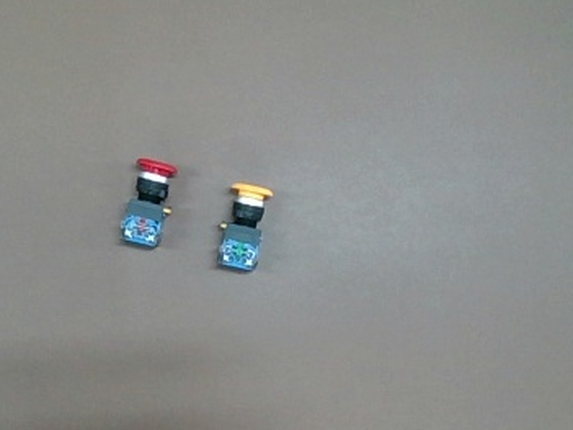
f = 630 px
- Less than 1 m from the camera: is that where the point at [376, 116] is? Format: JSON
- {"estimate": true}
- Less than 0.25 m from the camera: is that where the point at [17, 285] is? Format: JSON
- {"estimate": false}
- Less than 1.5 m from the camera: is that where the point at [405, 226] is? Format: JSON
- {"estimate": true}
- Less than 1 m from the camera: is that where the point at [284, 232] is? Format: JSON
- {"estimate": true}
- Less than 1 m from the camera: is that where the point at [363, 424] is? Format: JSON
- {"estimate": true}
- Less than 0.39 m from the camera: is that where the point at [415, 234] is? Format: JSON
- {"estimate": false}
